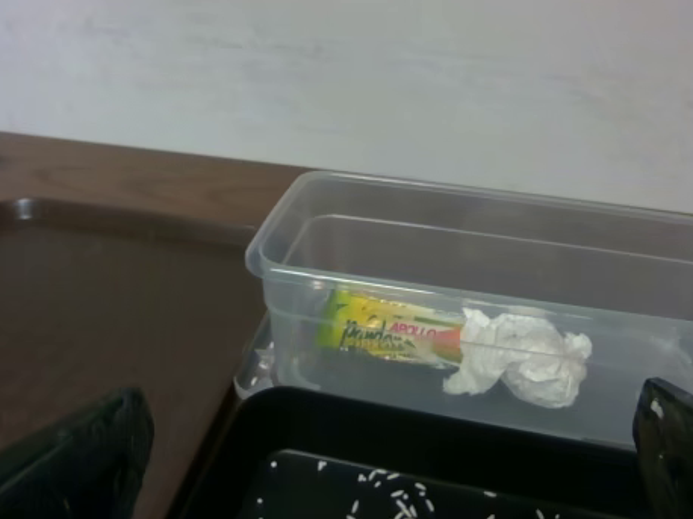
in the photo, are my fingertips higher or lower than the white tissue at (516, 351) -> lower
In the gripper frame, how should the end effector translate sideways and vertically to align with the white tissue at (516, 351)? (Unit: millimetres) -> 70 mm right, 88 mm down
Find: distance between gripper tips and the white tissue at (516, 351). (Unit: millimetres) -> 181 mm
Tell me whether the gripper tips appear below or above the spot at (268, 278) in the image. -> below
